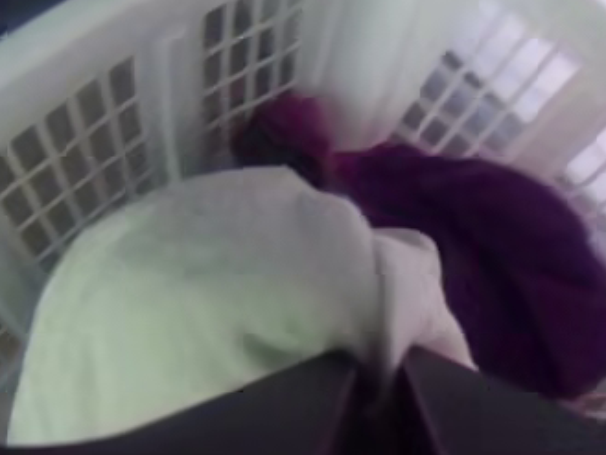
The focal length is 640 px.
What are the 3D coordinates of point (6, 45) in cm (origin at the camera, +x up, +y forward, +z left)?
(8.2, 26.6, 14.1)

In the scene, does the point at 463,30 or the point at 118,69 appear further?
the point at 463,30

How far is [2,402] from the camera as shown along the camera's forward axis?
0.439m

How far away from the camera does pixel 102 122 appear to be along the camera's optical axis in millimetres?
344

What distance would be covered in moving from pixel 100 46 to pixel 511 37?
0.844 feet

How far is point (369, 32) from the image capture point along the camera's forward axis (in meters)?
0.448

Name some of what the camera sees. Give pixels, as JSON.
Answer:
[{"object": "light cloth", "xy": [209, 284]}]

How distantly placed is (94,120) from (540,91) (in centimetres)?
28.4

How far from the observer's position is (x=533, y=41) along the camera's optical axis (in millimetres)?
378

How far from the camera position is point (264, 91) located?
45.3cm

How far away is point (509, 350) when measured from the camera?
396 millimetres

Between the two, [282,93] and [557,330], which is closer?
[557,330]

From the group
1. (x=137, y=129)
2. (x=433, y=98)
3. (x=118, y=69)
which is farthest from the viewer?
(x=433, y=98)

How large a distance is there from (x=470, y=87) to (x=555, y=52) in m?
0.078

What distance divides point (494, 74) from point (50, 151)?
0.292 metres

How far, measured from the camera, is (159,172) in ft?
1.416

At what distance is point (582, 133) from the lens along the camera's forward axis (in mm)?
392

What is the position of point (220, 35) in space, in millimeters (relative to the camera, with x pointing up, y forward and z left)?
(114, 367, 51)
